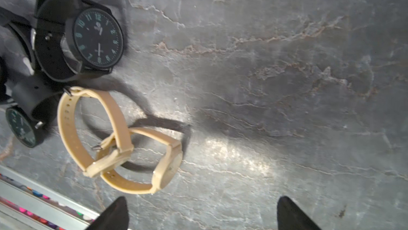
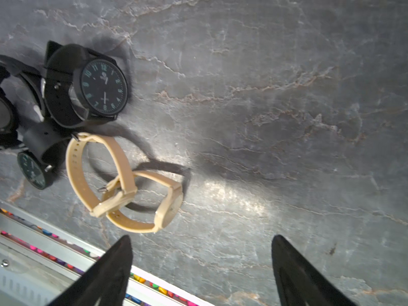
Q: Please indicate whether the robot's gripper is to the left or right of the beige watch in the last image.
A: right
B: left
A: A
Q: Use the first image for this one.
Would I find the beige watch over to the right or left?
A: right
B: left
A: B
